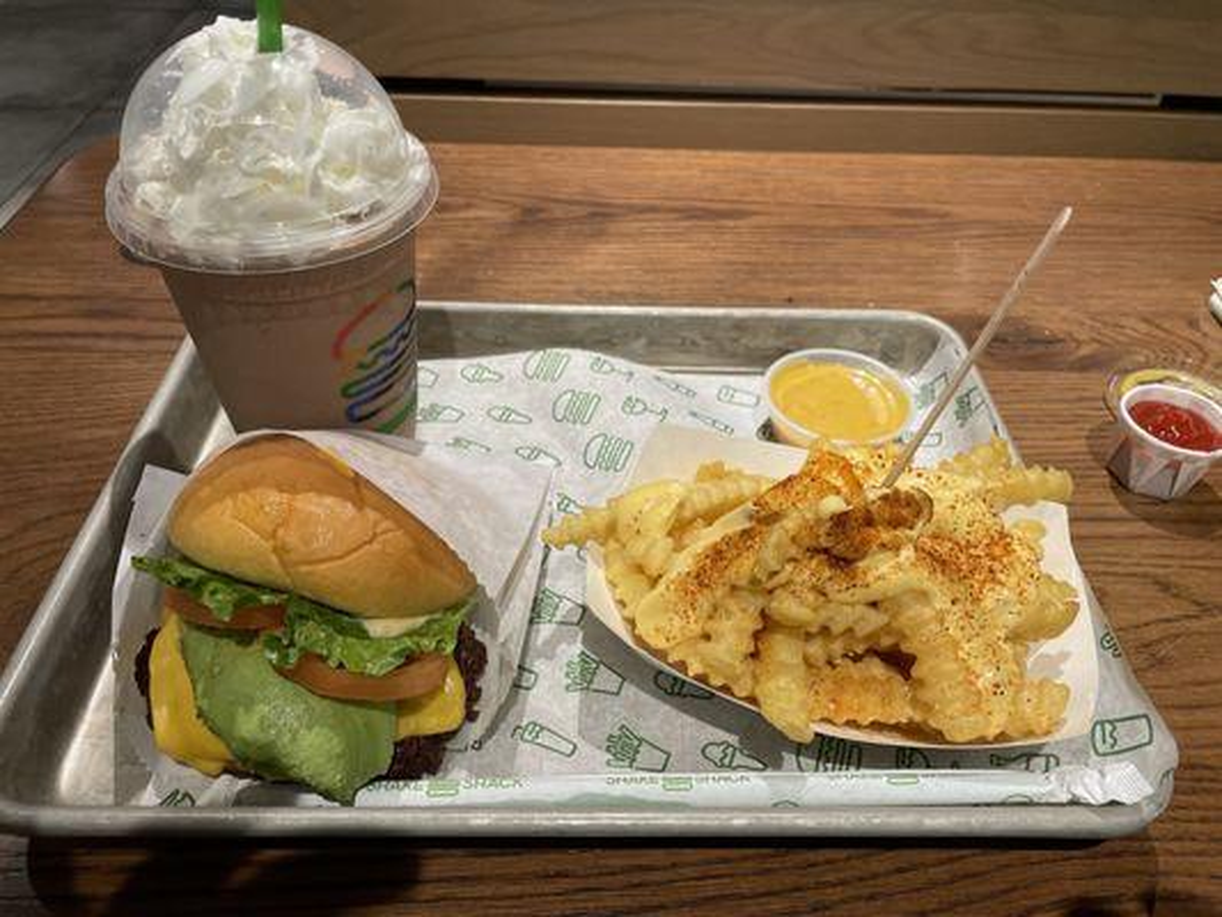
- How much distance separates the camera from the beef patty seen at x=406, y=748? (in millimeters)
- 345mm
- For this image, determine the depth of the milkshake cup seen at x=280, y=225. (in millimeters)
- 333mm
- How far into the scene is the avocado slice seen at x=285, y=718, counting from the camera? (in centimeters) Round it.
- 33cm
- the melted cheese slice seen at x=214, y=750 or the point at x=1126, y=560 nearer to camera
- the melted cheese slice seen at x=214, y=750
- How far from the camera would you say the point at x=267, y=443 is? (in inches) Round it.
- 14in
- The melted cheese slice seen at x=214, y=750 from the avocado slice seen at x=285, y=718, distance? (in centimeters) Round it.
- 3cm
